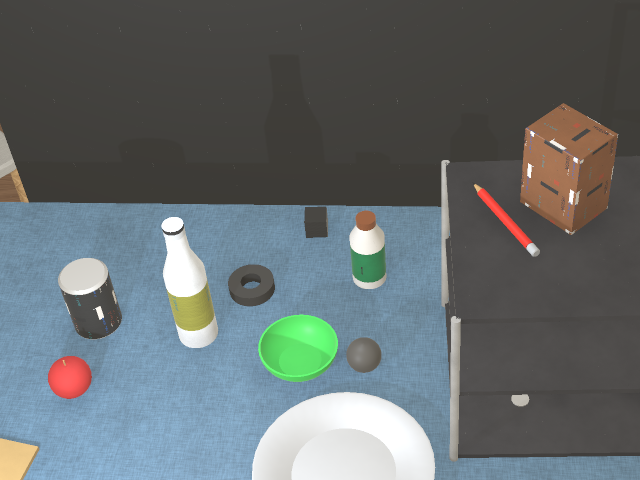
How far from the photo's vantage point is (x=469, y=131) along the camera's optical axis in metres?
1.918

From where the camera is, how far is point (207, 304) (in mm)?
1610

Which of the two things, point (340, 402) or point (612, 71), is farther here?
point (612, 71)

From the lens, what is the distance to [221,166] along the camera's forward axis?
2.033 metres

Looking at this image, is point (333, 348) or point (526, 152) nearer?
point (526, 152)

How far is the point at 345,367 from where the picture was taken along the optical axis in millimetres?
1610

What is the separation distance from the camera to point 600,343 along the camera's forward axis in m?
1.419

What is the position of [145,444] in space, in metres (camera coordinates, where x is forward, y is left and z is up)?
(1.542, 0.243, -0.285)

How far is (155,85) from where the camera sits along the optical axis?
6.273 feet

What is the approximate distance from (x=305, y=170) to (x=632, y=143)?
1.894 feet

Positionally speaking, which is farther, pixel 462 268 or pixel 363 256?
pixel 363 256

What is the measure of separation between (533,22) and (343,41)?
0.305m

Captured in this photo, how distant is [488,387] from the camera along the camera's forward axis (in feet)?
4.540

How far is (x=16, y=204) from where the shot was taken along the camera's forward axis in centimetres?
191.4

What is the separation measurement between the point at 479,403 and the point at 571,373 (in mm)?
185

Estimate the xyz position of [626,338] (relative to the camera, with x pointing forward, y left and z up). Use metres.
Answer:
(1.421, -0.394, -0.126)

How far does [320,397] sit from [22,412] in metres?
0.433

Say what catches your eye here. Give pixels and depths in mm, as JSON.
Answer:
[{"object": "box", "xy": [567, 168], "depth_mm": 1302}, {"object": "ball", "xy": [363, 355], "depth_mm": 1565}]
